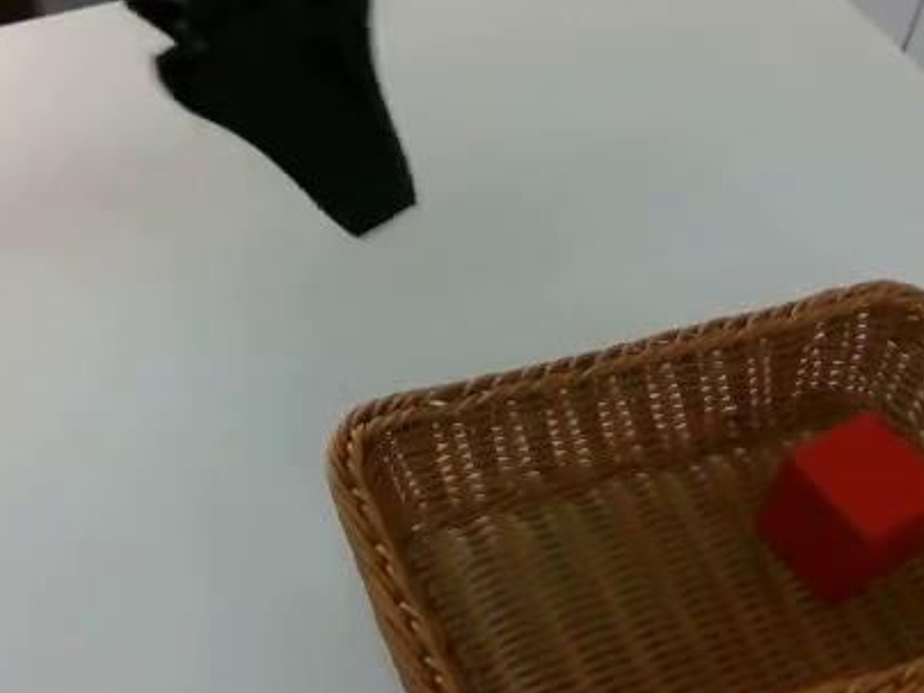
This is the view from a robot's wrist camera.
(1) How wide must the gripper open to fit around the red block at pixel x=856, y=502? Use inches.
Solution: Around 2.7 inches.
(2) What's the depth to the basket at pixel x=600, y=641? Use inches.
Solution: Around 22.3 inches.
